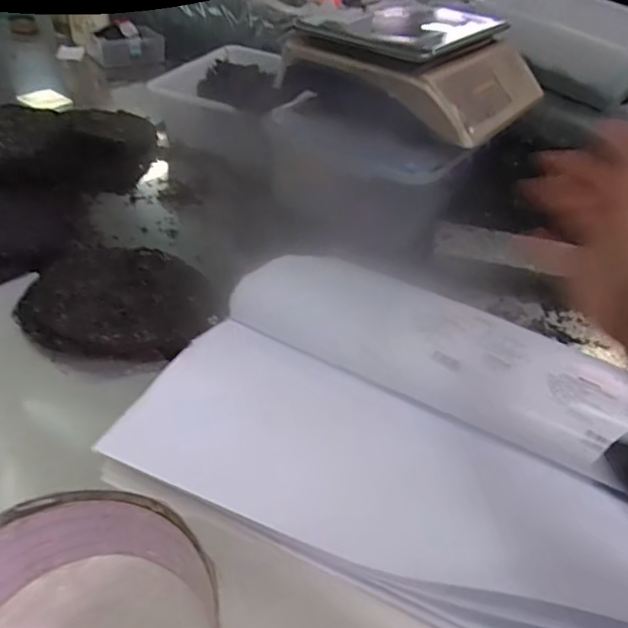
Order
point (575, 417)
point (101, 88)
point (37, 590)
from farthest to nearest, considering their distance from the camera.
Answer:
1. point (101, 88)
2. point (575, 417)
3. point (37, 590)

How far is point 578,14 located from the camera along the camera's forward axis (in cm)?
112.4

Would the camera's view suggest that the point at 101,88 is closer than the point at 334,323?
No

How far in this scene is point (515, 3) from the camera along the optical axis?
3.850 ft

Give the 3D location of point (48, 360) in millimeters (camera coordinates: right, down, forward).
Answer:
(-290, 51, 595)

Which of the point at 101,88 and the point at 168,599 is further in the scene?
the point at 101,88

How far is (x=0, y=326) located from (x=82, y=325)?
0.105 meters

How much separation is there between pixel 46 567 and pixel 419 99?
2.263 ft

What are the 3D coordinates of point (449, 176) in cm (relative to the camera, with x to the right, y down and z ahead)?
(20.7, -21.0, 84.2)

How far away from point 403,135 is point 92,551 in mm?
674

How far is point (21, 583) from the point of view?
407 mm

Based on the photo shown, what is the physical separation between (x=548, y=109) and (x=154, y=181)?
77.6 cm

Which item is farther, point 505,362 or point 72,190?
point 72,190

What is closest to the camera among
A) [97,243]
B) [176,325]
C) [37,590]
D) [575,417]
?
[37,590]

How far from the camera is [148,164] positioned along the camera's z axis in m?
1.049

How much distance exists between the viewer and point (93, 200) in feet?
2.988

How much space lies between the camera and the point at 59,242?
0.782 metres

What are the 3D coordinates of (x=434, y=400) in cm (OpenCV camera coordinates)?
(12.8, 9.2, 58.2)

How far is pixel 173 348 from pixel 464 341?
1.090 ft

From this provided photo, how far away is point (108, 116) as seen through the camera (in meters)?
1.049

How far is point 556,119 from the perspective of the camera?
1051 mm

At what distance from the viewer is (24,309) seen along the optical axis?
0.629m

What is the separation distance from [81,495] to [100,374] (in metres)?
0.218
